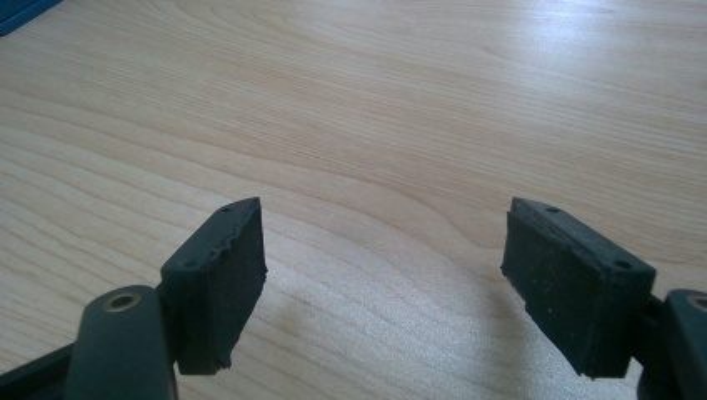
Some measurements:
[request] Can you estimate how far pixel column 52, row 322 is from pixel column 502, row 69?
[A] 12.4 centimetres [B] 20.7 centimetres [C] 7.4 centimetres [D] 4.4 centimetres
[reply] B
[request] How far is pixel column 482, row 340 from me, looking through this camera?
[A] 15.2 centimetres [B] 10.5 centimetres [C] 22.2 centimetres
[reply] B
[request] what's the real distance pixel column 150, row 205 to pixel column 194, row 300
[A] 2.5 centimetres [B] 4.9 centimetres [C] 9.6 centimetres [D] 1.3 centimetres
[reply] C
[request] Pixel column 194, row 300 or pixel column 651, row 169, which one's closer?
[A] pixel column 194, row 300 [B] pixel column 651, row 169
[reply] A
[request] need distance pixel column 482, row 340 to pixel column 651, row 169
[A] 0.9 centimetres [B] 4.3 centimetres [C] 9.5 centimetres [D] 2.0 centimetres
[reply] C
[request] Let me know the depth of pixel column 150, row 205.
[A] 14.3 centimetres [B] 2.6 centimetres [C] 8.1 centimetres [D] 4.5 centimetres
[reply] A
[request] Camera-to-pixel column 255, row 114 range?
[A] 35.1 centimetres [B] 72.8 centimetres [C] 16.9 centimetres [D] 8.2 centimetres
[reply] C
